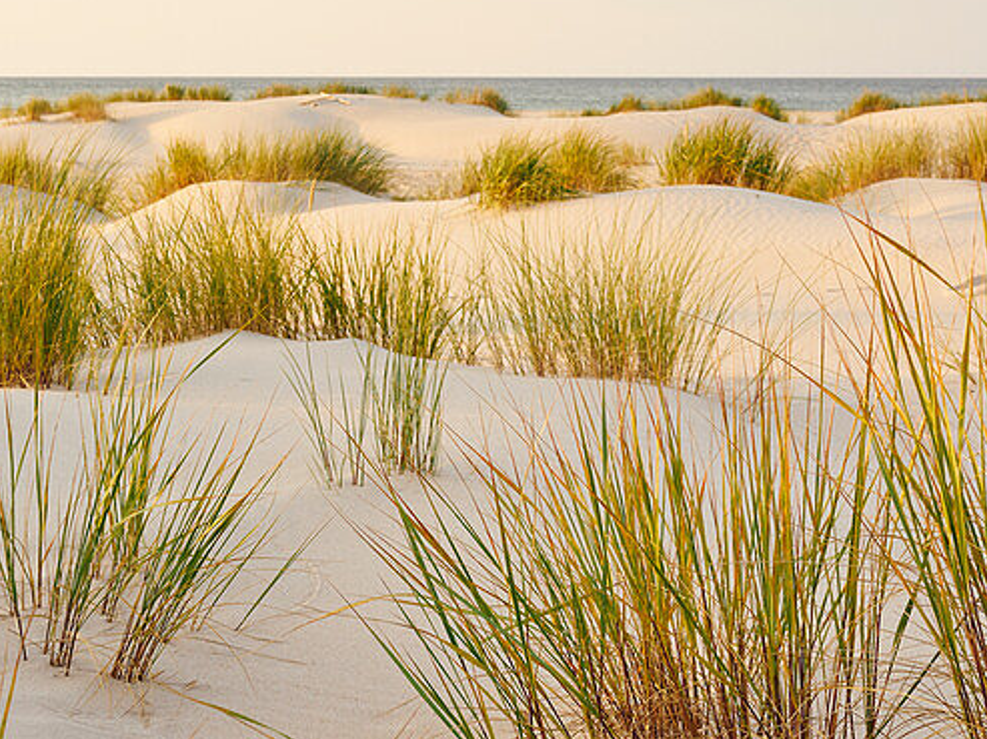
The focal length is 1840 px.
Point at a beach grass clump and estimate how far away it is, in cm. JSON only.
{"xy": [655, 613], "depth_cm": 314.1}
